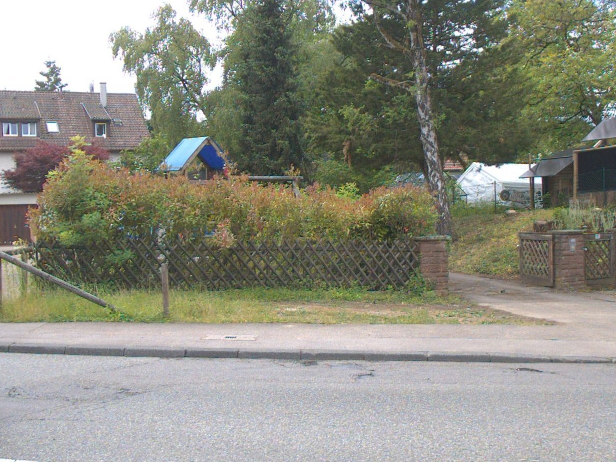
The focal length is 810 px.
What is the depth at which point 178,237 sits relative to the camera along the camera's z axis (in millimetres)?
15401

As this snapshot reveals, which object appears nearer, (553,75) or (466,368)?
(466,368)

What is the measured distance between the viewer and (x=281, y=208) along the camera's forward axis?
52.3 ft

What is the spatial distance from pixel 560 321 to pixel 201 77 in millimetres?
34892

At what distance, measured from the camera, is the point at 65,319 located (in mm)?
12400

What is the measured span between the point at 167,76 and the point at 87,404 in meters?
35.3

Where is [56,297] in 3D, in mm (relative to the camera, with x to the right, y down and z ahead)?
(-4200, 1050, 13486)

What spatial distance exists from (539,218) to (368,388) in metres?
15.7

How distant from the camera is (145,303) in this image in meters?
13.4

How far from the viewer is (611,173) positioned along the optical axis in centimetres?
2353

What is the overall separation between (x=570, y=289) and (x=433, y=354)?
8.20 metres

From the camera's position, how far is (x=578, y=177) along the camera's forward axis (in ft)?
81.4

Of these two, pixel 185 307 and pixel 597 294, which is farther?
pixel 597 294

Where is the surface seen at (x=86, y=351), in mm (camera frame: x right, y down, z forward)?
(-2815, 1456, 10245)

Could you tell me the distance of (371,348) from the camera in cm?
1030

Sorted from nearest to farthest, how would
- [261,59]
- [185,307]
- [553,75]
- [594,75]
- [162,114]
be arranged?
[185,307] < [594,75] < [553,75] < [261,59] < [162,114]

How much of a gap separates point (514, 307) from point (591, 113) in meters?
18.0

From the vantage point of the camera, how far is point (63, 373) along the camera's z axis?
9000mm

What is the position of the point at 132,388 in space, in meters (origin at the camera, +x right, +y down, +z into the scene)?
(-1.78, 1.52, 8.19)

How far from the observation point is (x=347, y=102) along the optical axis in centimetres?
2662

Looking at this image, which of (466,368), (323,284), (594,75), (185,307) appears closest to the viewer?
(466,368)

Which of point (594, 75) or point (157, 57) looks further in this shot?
point (157, 57)

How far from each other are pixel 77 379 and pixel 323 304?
6716 mm
